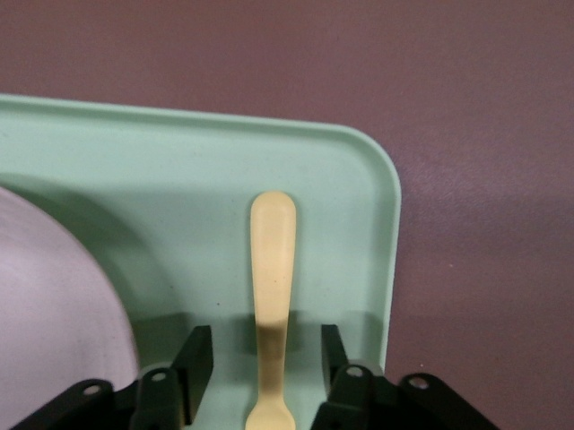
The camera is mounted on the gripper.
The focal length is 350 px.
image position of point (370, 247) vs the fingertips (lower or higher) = Higher
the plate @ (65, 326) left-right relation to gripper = Left
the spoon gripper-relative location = Right by 0 cm, up by 6 cm, forward by 1 cm
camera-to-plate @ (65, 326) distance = 17 cm
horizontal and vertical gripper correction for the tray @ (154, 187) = Left by 6 cm, up by 7 cm
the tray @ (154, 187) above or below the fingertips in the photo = Above
